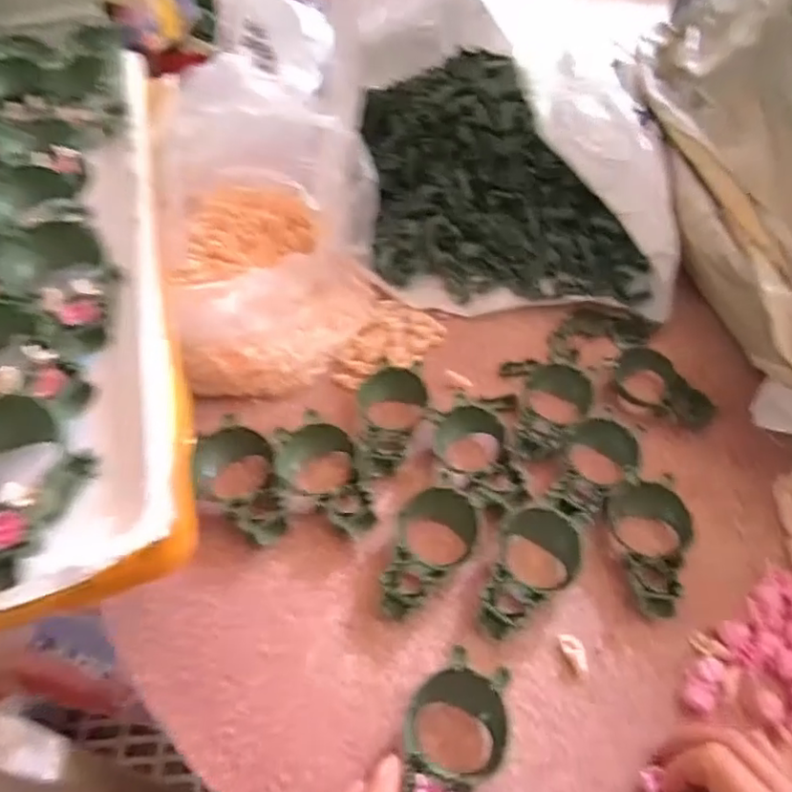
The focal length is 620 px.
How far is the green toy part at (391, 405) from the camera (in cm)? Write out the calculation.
Opposite edges: (386, 367), (391, 475)
Real span ≈ 8.8 cm
Span in pixels = √((391 - 386)² + (475 - 367)²) = 108 px
Depth = focal length · real span / span in pixels = 620 · 8.8 / 108 = 50.5 cm
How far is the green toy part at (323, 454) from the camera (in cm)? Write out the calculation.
Opposite edges: (308, 413), (349, 536)
Real span ≈ 9.7 cm
Span in pixels = √((349 - 308)² + (536 - 413)²) = 130 px
Depth = focal length · real span / span in pixels = 620 · 9.7 / 130 = 46.3 cm
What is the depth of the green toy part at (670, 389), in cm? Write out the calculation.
Opposite edges: (613, 365), (716, 410)
Real span ≈ 9.9 cm
Span in pixels = √((716 - 613)² + (410 - 365)²) = 112 px
Depth = focal length · real span / span in pixels = 620 · 9.9 / 112 = 54.8 cm
